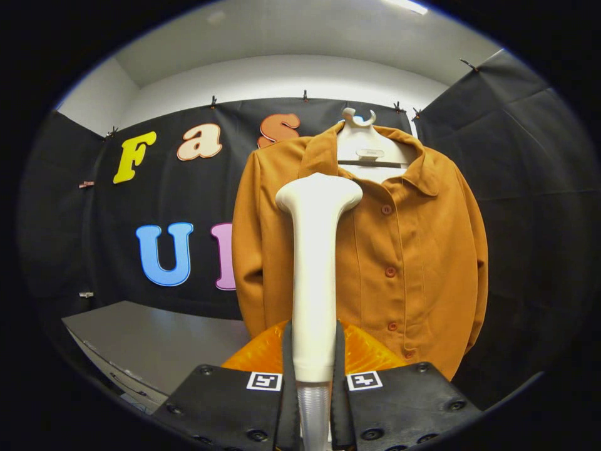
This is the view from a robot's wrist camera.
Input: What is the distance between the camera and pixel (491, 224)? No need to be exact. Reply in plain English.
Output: The range from the camera to pixel (491, 224) is 50 cm.
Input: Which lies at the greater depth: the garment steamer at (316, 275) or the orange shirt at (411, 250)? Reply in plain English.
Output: From the camera's viewpoint, the farther of the garment steamer at (316, 275) and the orange shirt at (411, 250) is the orange shirt.
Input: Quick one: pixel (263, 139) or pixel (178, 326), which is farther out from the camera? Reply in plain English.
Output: For pixel (178, 326) versus pixel (263, 139), the deeper object is pixel (263, 139).
